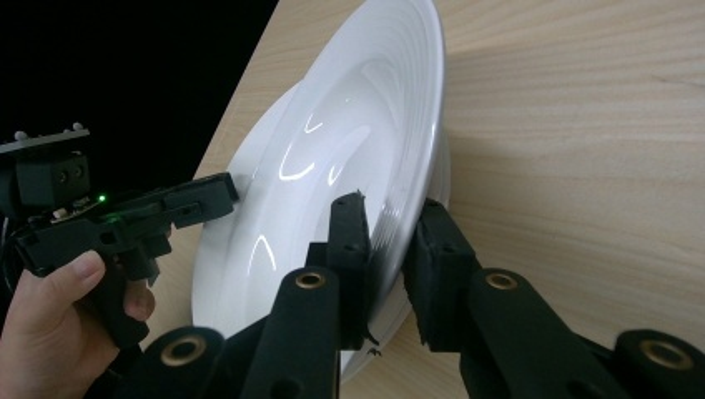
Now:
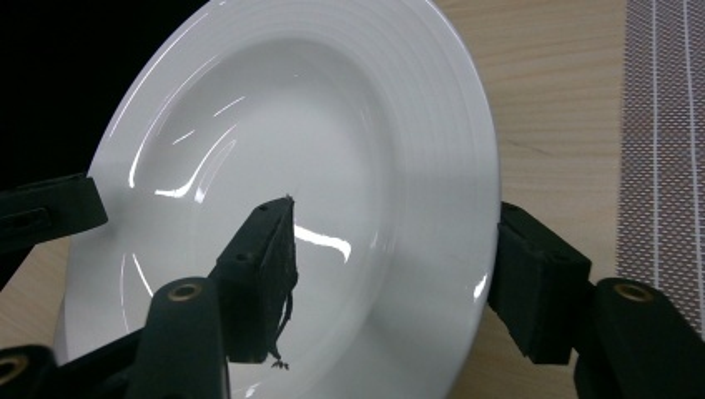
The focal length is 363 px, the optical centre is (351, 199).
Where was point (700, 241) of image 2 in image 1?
out of view
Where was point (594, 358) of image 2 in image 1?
on the gripper
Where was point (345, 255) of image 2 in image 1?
hidden
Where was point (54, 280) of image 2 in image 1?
[194, 238]
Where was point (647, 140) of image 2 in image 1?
out of view
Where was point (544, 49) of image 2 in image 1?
out of view
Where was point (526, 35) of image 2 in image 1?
out of view
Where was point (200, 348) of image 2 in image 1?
on the gripper
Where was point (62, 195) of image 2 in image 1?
moved
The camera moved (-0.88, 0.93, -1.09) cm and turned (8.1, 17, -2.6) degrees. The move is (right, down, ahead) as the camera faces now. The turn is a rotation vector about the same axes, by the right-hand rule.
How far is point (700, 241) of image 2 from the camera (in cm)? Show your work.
Match in image 1: out of view, so can't triangulate
Estimated depth ≈ 14.1 cm
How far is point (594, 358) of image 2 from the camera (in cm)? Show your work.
Match in image 1: it moves with the camera, so can't triangulate
Estimated depth ≈ 6.4 cm
